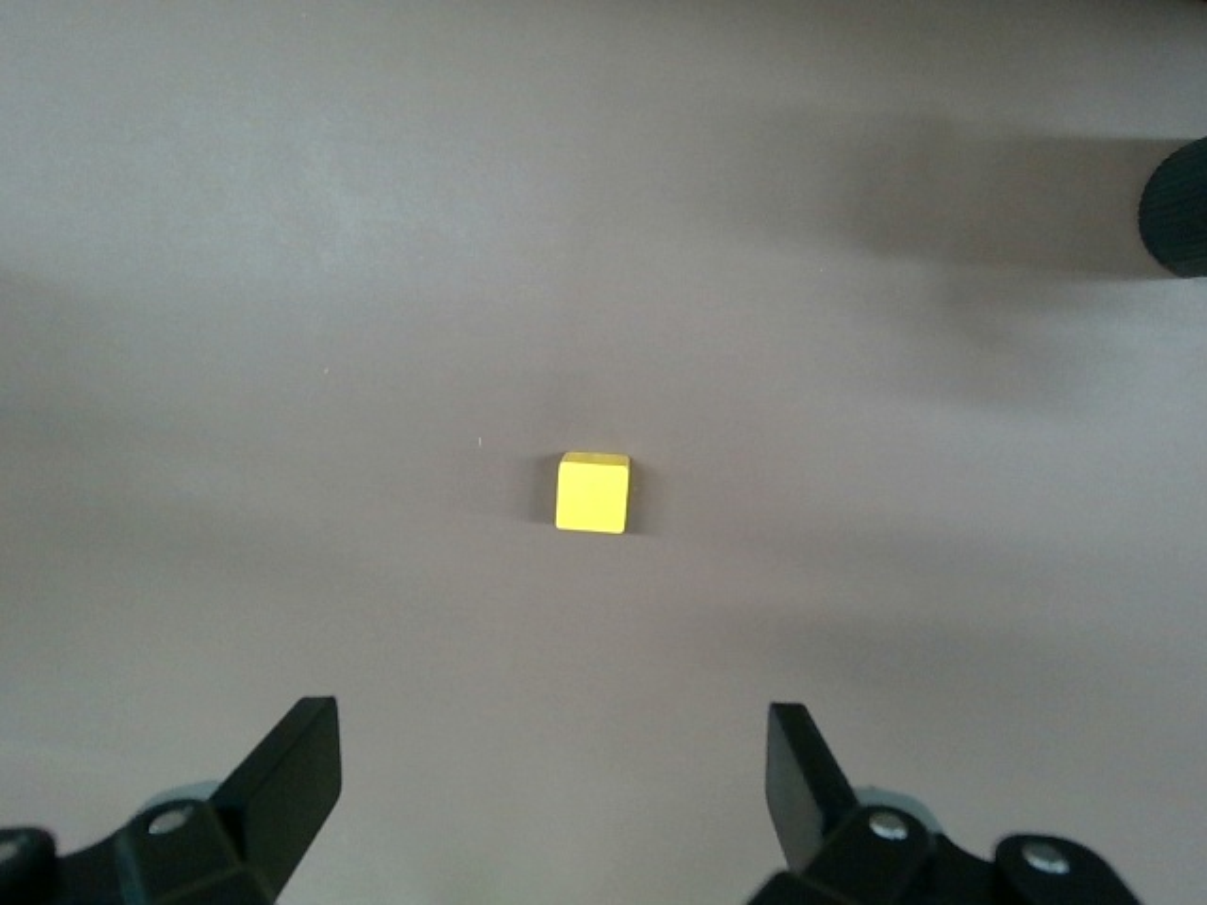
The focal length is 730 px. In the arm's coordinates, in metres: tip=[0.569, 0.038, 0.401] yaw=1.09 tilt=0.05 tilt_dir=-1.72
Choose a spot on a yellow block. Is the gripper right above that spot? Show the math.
Yellow block: pixel (593, 479)
Spot straight below the gripper: (612, 474)
Error right in the image ≈ -0.013 m
Error up in the image ≈ -0.005 m
Image right, in the arm's axes = (cos(yaw), sin(yaw)) = (cos(1.09), sin(1.09)) = (0.462, 0.887)
Image up, in the arm's axes = (-sin(yaw), cos(yaw)) = (-0.887, 0.462)
Move = error right × image right + error up × image up = -0.013 × (0.462, 0.887) + (-0.005) × (-0.887, 0.462) = (-0.002, -0.014) m
Goal = tip + move = (0.569, 0.038) + (-0.002, -0.014) = (0.567, 0.024) m
Length of the move = √((-0.002)² + (-0.014)²) = 0.014 m
Lined up (within 0.02 m)? 0.014 < 0.02, so yes
